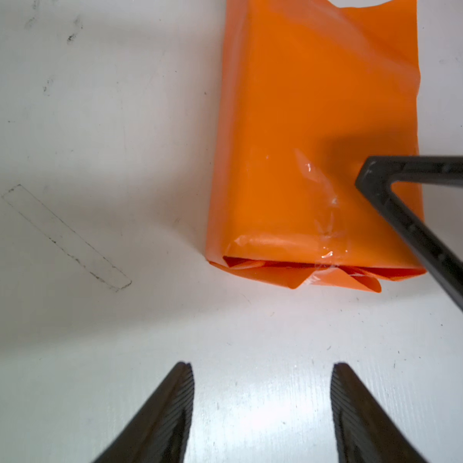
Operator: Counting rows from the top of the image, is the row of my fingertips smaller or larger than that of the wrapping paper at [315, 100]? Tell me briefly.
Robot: The row number is larger for the fingertips.
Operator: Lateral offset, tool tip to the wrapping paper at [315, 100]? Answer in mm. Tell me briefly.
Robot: Roughly 34 mm right for the wrapping paper at [315, 100].
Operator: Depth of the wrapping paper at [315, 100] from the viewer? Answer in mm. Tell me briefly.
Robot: Maybe 169 mm.
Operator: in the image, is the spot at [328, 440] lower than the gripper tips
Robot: Yes.
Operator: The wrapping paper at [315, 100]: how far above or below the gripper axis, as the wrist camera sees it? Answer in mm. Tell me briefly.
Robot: That's 83 mm up, gripper frame.
